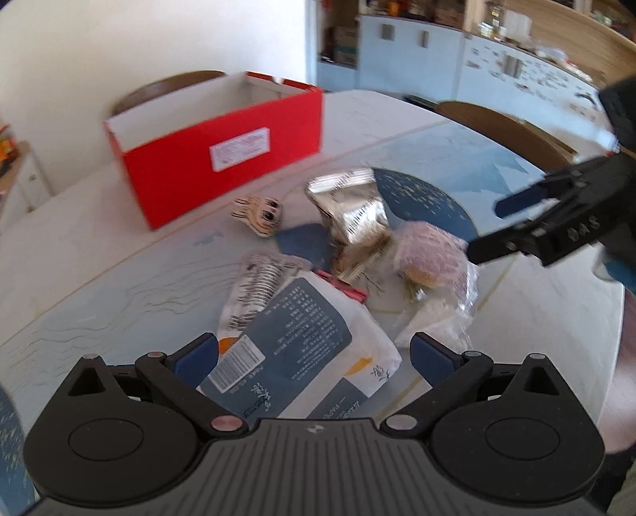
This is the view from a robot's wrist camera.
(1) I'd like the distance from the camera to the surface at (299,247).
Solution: Approximately 30.4 cm
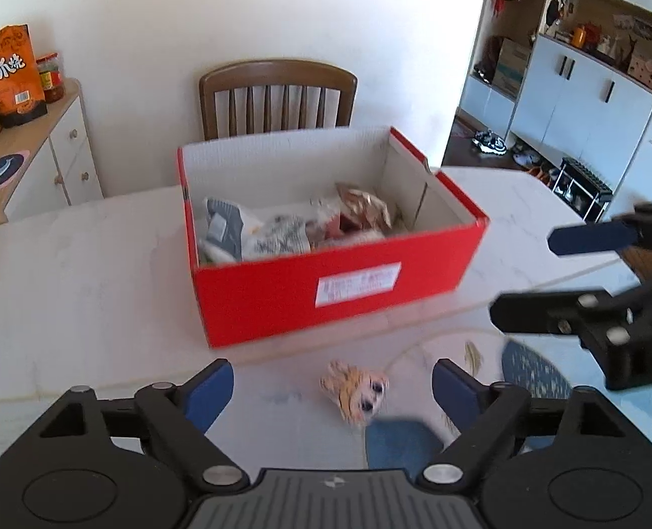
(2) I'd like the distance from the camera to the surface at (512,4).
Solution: Approximately 212.7 cm
